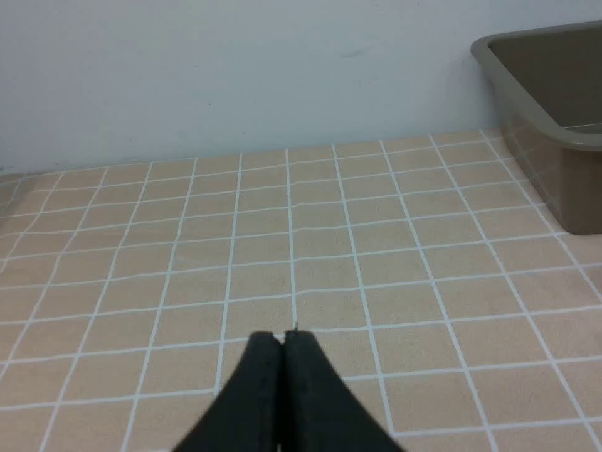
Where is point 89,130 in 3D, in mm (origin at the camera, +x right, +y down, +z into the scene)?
(-226, -101, 596)

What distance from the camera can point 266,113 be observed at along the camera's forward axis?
1.910 feet

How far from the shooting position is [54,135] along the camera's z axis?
59.9 cm

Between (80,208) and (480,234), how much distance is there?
14.12 inches

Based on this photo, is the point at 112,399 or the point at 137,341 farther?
the point at 137,341

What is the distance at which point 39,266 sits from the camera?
456 mm

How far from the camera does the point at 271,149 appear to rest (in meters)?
0.604

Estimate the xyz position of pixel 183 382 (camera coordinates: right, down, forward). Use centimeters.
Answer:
(-7.1, 9.4, 33.9)

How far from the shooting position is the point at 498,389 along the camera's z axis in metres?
0.312

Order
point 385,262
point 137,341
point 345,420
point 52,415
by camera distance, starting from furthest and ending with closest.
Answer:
1. point 385,262
2. point 137,341
3. point 52,415
4. point 345,420

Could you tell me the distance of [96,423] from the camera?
320 millimetres

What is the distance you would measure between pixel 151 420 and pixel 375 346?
0.454ft

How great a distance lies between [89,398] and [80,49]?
35.7cm

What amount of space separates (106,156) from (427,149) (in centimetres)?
33.9

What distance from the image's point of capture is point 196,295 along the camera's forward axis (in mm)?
404

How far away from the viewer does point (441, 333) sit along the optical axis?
1.150ft

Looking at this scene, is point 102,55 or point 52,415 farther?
point 102,55

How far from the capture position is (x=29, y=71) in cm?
55.9

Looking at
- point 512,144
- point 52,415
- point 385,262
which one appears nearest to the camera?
point 52,415

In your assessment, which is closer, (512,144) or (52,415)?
(52,415)

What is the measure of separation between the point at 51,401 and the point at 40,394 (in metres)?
0.011

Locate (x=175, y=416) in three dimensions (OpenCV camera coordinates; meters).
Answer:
(-0.071, 0.108, 0.318)

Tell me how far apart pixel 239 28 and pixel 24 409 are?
0.373 meters
